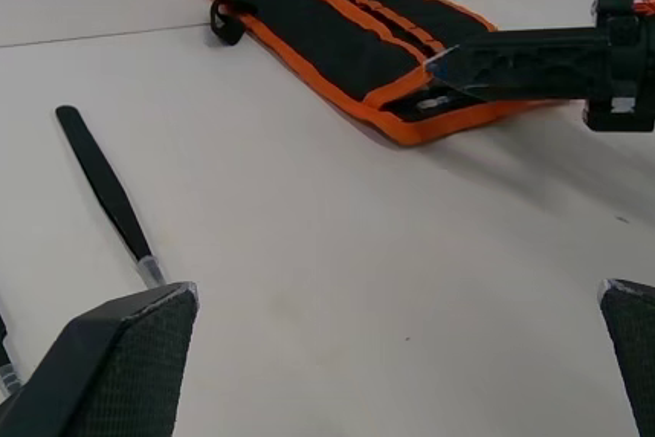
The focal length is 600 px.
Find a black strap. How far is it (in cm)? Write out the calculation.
Position in the image: (225, 25)
Endpoints: (210, 10), (244, 27)
Span in the image = √((244 - 210)² + (27 - 10)²) = 38 px
Actual span ≈ 2.1 cm
Depth = focal length × actual span / span in the image = 600 × 2.1 / 38 = 33.2 cm
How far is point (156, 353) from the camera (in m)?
0.083
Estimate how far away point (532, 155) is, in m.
0.301
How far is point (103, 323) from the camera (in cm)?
7.4
